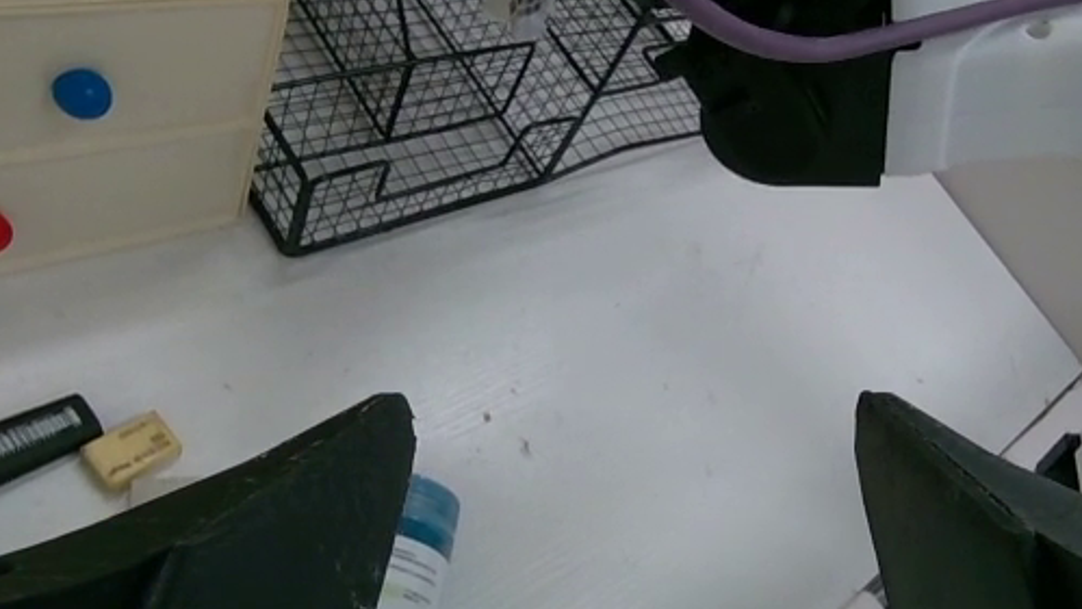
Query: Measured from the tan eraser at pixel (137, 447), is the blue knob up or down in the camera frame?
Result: up
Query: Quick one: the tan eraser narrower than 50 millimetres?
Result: yes
